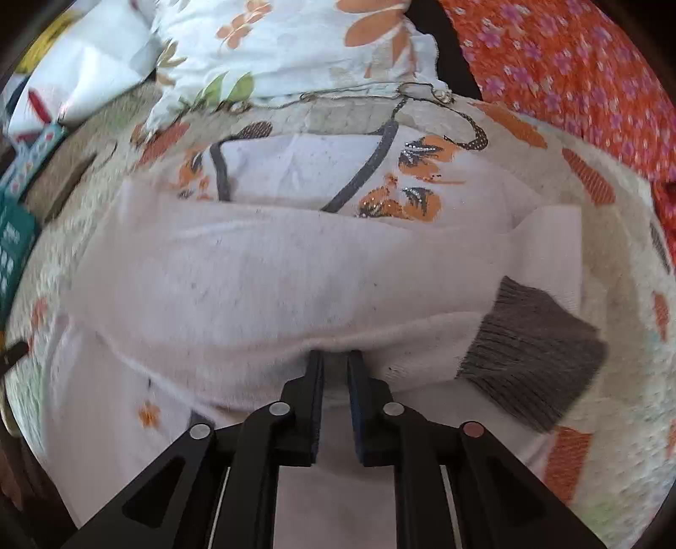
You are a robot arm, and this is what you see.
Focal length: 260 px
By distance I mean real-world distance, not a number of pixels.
> need distance the spot at pixel (243, 389) to the spot at pixel (119, 360)
12.1 centimeters
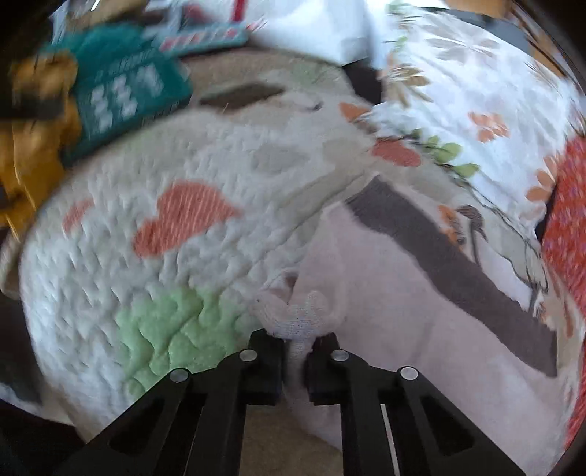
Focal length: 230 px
> need distance the spot at pixel (442, 329) to the spot at pixel (415, 340)
2.9 centimeters
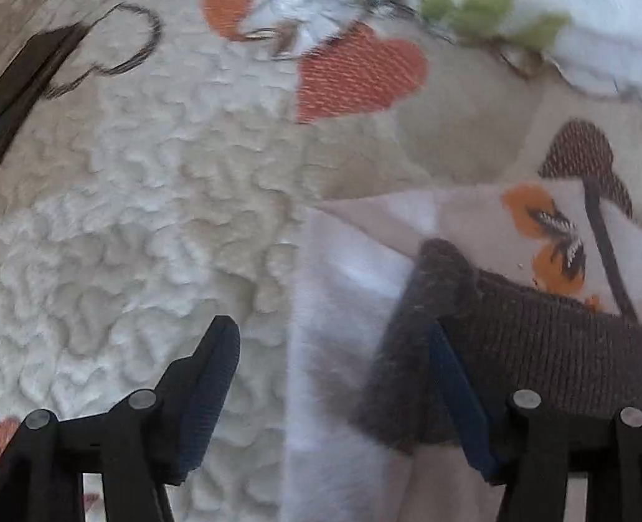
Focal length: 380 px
> need distance the spot at pixel (201, 146) to the spot at pixel (382, 175)
9.9 centimeters
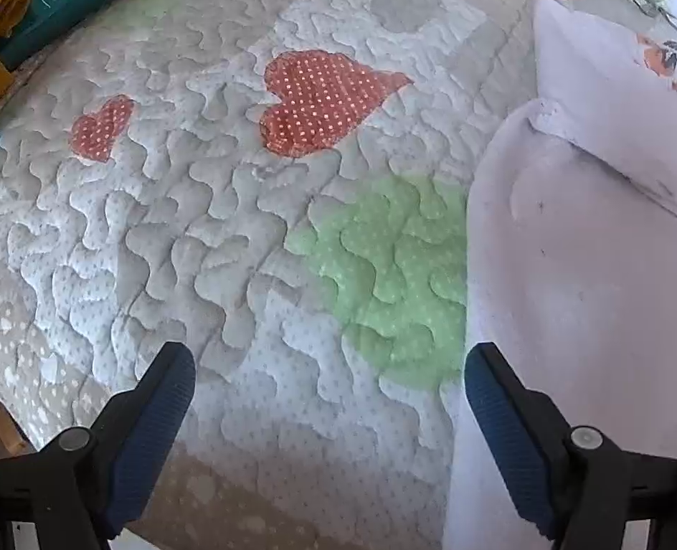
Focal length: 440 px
> need distance the spot at pixel (249, 374) to the spot at pixel (226, 535)
7.0 centimeters
